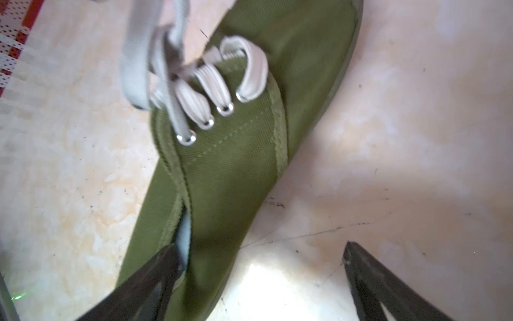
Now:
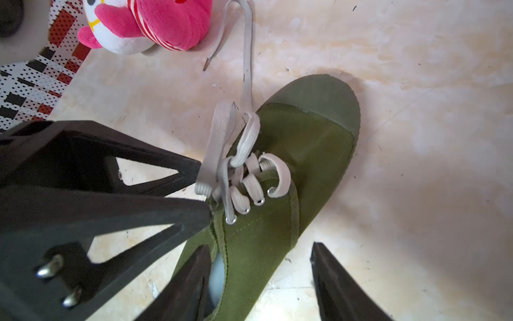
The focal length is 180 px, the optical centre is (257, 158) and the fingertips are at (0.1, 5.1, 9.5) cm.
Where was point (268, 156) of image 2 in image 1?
[233, 39]
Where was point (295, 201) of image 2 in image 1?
[279, 108]
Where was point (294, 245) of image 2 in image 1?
[281, 175]
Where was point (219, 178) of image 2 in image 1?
[155, 67]
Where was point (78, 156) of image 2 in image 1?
out of view
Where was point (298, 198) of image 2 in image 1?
[283, 105]
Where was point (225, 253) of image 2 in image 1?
[185, 189]
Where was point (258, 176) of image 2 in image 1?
[219, 67]
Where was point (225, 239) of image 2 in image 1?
[182, 168]
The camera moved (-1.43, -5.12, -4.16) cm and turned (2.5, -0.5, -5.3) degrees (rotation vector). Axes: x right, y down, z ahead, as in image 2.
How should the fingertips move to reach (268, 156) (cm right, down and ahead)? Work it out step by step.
Same point in image 1: (233, 39)
Lens distortion: small
With the camera's turn undone = (233, 39) rotated by (-2.5, 0.5, 5.3) degrees = (246, 48)
Shift in y = 48 - 156 = -108 px
Pixels from centre = 48 - 158 = -110 px
Depth = (focal length * move down - pixels from centre * move ahead) / shift = (180 * (-5.12) - (-110) * (-4.16)) / (-108) = (-921.6 - 457.6) / (-108) = -1379.2 / (-108) = 12.8 cm
Right of the camera = (x - centre x) * depth / focal length = (268 - 257) * 12.8 / 180 = 0.8 cm
Down from the camera = (y - centre y) * depth / focal length = (156 - 158) * 12.8 / 180 = -0.1 cm
Offset = (right, down, depth) - fingertips = (0.8, -0.1, 12.8) - (0.1, 5.1, 9.5) = (0.7, -5.2, 3.3) cm
Between the fingers? no
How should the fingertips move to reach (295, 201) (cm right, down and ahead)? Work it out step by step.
Same point in image 1: (279, 108)
Lens distortion: small
With the camera's turn undone = (279, 108) rotated by (-2.5, 0.5, 5.3) degrees = (284, 119)
Shift in y = 119 - 201 = -82 px
Pixels from centre = 119 - 158 = -39 px
Depth = (focal length * move down - pixels from centre * move ahead) / shift = (180 * (-5.12) - (-39) * (-4.16)) / (-82) = (-921.6 - 162.24) / (-82) = -1083.84 / (-82) = 13.2 cm
Right of the camera: about 2.8 cm
Down from the camera: about 3.0 cm
Offset = (right, down, depth) - fingertips = (2.8, 3.0, 13.2) - (0.1, 5.1, 9.5) = (2.7, -2.1, 3.7) cm
Between the fingers? no
